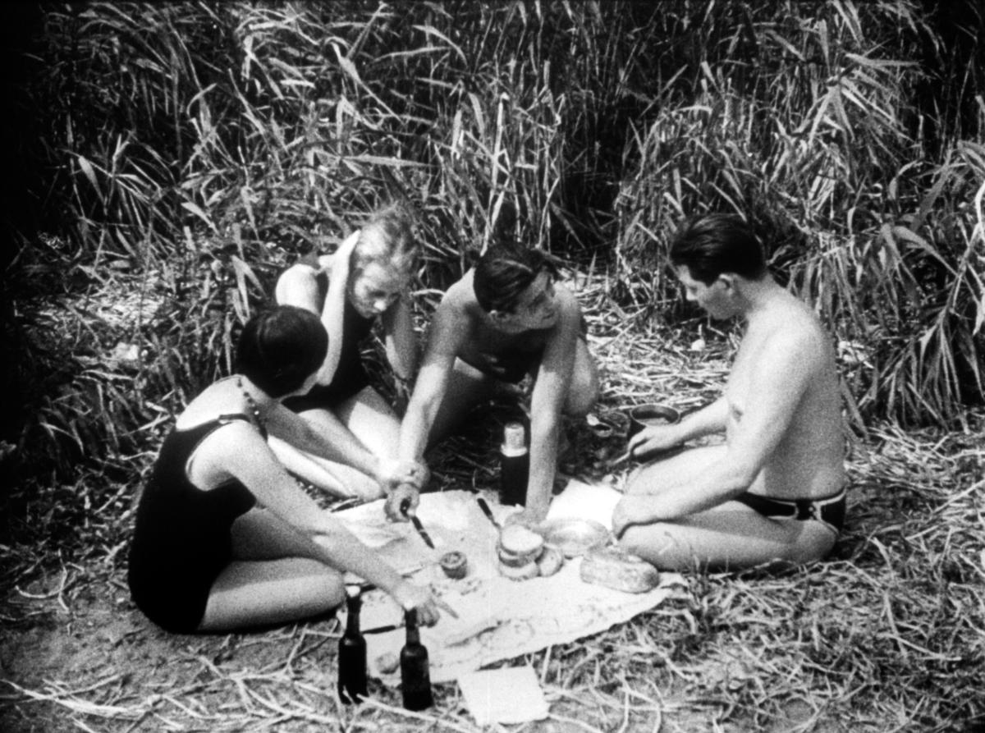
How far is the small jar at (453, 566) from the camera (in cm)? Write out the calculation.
Opposite edges: (438, 564), (468, 564)
True size ≈ 11.2 cm
Size in pixels = 468 − 438 = 30 px
Focal length ≈ 910 px
Distance = focal length × true size / size in pixels = 910 × 11.2 / 30 = 339.7 cm
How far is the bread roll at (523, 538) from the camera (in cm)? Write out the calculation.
Opposite edges: (498, 540), (543, 540)
True size ≈ 17.4 cm
Size in pixels = 543 − 498 = 45 px
Distance = focal length × true size / size in pixels = 910 × 17.4 / 45 = 351.9 cm
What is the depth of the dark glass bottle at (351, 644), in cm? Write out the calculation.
Opposite edges: (352, 584), (351, 703)
True size ≈ 37.0 cm
Size in pixels = √((352 − 351)² + (703 − 584)²) = 119 px
Distance = focal length × true size / size in pixels = 910 × 37.0 / 119 = 282.9 cm
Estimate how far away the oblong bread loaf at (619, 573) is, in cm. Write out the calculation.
Opposite edges: (582, 559), (660, 581)
True size ≈ 30.2 cm
Size in pixels = √((660 − 582)² + (581 − 559)²) = 81 px
Distance = focal length × true size / size in pixels = 910 × 30.2 / 81 = 339.3 cm
